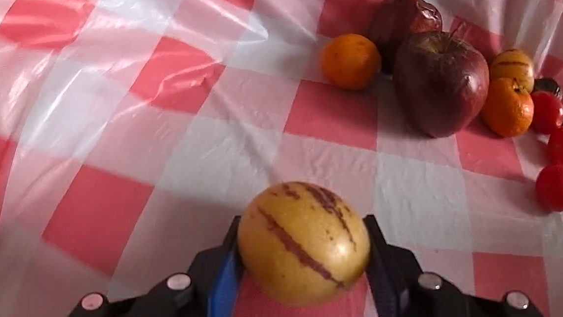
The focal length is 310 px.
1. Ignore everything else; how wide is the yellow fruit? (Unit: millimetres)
42
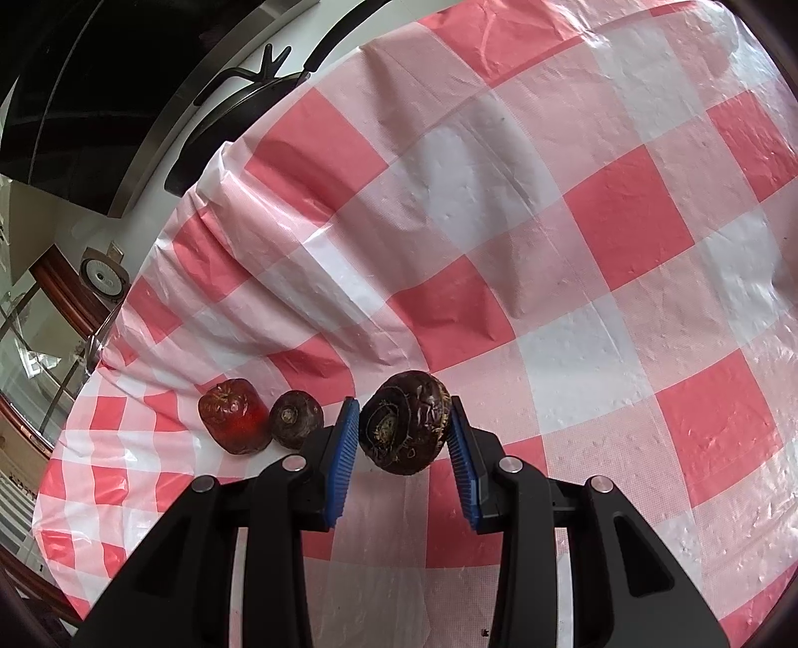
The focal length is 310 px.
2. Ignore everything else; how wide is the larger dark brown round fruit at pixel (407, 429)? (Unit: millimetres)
33
